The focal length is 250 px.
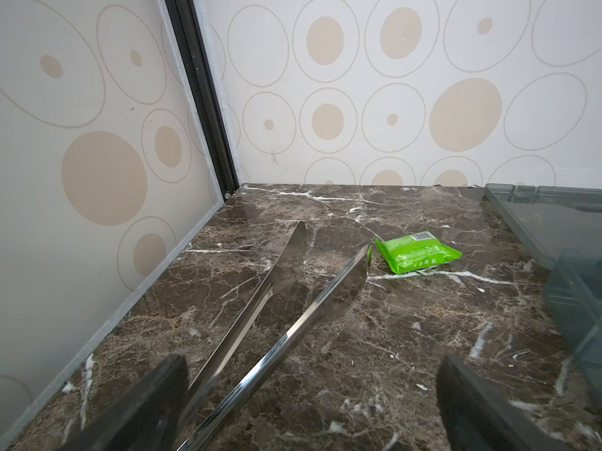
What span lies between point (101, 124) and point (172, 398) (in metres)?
0.337

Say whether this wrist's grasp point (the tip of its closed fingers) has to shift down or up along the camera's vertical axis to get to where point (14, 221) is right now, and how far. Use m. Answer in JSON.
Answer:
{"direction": "up", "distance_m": 0.054}

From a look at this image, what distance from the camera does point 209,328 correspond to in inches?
9.84

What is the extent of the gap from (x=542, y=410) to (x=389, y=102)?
15.73 inches

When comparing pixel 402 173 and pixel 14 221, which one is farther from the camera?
pixel 402 173

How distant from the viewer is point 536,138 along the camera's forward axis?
1.285 feet

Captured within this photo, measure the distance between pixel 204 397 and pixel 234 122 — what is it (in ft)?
1.425

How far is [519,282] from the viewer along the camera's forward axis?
0.818 ft

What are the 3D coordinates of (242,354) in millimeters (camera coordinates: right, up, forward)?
(-50, -105, 224)

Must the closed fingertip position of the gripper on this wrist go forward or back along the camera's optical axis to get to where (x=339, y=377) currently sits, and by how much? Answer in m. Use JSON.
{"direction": "forward", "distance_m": 0.105}

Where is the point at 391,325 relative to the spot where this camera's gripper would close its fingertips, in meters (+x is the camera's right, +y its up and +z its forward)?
(0.080, -0.035, 0.134)

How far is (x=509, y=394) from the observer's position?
6.87 inches

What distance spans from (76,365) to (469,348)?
39.6cm

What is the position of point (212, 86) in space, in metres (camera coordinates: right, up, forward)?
(-0.154, 0.228, 0.450)

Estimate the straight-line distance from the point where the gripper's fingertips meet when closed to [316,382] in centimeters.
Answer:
12.3

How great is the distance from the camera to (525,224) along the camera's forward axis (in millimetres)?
317

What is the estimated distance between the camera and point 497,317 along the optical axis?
0.728 feet

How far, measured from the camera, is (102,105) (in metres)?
0.309

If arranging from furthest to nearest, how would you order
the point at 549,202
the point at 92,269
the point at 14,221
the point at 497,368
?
the point at 549,202 > the point at 92,269 > the point at 14,221 > the point at 497,368

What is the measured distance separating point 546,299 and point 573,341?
46 millimetres

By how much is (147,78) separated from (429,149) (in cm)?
45.4

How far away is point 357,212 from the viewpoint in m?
0.385

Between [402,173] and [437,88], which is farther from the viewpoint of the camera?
[402,173]

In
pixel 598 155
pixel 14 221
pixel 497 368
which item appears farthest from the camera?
pixel 598 155

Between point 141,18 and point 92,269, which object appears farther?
point 141,18

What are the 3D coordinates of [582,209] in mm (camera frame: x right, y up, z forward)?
(382, 20, 325)

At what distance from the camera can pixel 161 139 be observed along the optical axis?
0.396 metres
